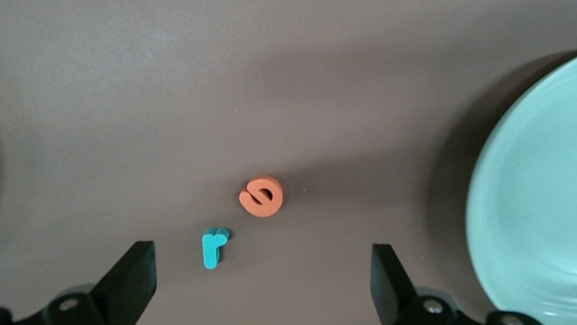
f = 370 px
<question>Quick one: lateral offset from the jaws to the blue plate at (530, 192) in centimeters?</question>
<answer>Right by 16.3 centimeters</answer>
<question>How far ahead of the fingertips is the blue plate, measured along the gripper's pointing direction in centimeters?</question>
<answer>6.6 centimeters</answer>
